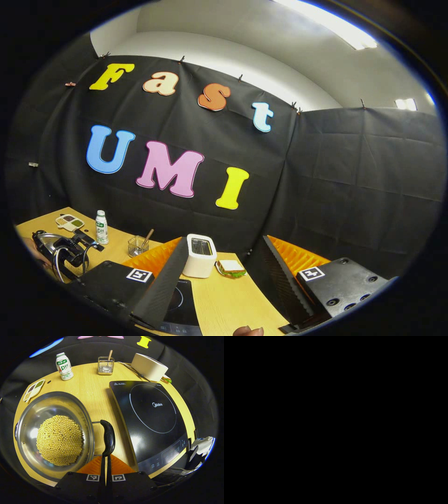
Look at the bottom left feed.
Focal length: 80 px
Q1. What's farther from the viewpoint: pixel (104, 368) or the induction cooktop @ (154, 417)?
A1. Pixel (104, 368)

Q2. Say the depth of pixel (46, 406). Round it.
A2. About 17 cm

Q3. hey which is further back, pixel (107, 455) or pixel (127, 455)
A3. Pixel (127, 455)

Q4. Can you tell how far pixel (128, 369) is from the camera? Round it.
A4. About 37 cm

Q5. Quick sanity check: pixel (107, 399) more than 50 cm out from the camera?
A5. No

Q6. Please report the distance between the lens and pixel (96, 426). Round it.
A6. About 21 cm

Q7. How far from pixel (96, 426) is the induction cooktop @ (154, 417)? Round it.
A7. About 17 cm

